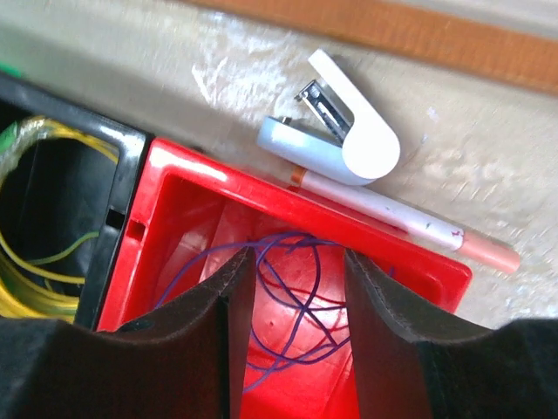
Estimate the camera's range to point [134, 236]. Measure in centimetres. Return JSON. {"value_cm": 14.4}
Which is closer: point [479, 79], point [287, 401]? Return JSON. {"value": "point [479, 79]"}
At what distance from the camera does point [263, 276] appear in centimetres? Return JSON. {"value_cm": 21.5}
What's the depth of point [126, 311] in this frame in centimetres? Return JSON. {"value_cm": 15.0}
